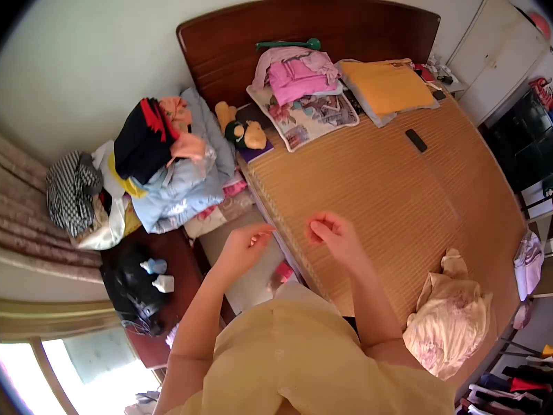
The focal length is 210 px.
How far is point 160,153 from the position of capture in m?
0.607

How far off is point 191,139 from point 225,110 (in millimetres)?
311

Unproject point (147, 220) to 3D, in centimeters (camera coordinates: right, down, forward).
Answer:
(-53.8, 5.4, 77.2)

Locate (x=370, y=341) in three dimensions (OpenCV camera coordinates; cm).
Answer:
(17.4, 25.1, 31.3)

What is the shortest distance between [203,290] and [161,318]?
75.1 cm

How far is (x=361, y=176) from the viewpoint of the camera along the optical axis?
936 mm

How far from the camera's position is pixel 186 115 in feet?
2.456

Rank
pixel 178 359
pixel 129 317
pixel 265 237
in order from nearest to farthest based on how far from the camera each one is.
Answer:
pixel 178 359 → pixel 265 237 → pixel 129 317

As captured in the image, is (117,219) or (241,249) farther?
(117,219)

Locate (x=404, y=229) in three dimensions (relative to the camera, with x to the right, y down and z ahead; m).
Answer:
(0.599, 0.101, 0.867)

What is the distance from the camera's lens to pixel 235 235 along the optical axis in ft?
1.252

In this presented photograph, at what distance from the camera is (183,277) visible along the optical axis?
0.930 metres

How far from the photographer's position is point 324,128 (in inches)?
37.38

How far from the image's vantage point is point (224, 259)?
0.371 m

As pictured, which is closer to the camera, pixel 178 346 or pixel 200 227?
pixel 178 346

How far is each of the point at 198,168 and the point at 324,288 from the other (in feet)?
2.171

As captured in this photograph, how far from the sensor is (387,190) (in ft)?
3.036

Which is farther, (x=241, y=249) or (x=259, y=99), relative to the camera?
(x=259, y=99)

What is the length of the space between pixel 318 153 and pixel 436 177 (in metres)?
0.714

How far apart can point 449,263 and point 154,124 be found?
1.364m

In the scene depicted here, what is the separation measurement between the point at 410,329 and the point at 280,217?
2.489 ft

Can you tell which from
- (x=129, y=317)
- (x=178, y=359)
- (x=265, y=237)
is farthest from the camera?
(x=129, y=317)

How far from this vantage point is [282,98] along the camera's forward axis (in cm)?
87.1
